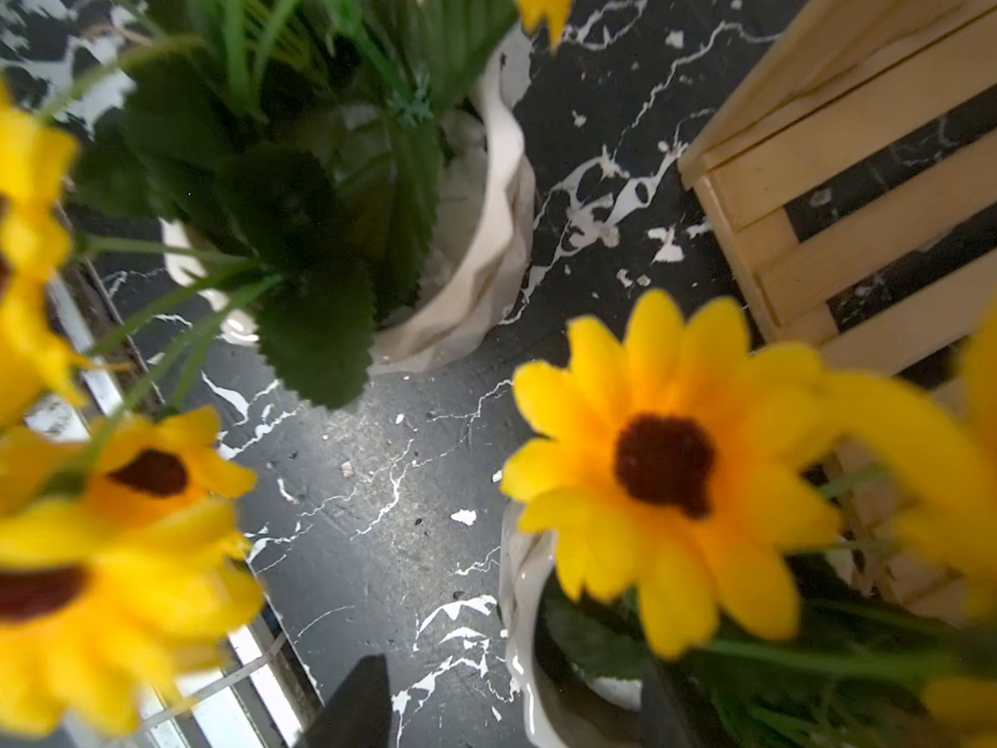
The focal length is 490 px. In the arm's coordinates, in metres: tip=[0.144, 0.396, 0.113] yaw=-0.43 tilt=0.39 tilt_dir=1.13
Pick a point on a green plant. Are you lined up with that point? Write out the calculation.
Green plant: at (301, 198)
Going straight down, the gripper lands at: (519, 520)
Error right in the image ≈ -0.048 m
Error up in the image ≈ 0.090 m
Image right, in the arm's axes = (cos(yaw), sin(yaw)) = (cos(-0.43), sin(-0.43)) = (0.909, -0.417)
Image up, in the arm's axes = (-sin(yaw), cos(yaw)) = (0.417, 0.909)
Move = error right × image right + error up × image up = -0.048 × (0.909, -0.417) + 0.090 × (0.417, 0.909) = (-0.006, 0.102) m
Goal = tip + move = (0.144, 0.396) + (-0.006, 0.102) = (0.138, 0.498) m
Length of the move = √((-0.006)² + 0.102²) = 0.102 m
Lined up (within 0.02 m)? 0.102 ≥ 0.02, so no
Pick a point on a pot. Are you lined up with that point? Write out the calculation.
Pot: at (482, 241)
Going straight down, the gripper lands at: (519, 520)
Error right in the image ≈ -0.009 m
Error up in the image ≈ 0.082 m
Image right, in the arm's axes = (cos(yaw), sin(yaw)) = (cos(-0.43), sin(-0.43)) = (0.909, -0.417)
Image up, in the arm's axes = (-sin(yaw), cos(yaw)) = (0.417, 0.909)
Move = error right × image right + error up × image up = -0.009 × (0.909, -0.417) + 0.082 × (0.417, 0.909) = (0.026, 0.078) m
Goal = tip + move = (0.144, 0.396) + (0.026, 0.078) = (0.170, 0.474) m
Length of the move = √(0.026² + 0.078²) = 0.082 m
Lined up (within 0.02 m)? 0.082 ≥ 0.02, so no
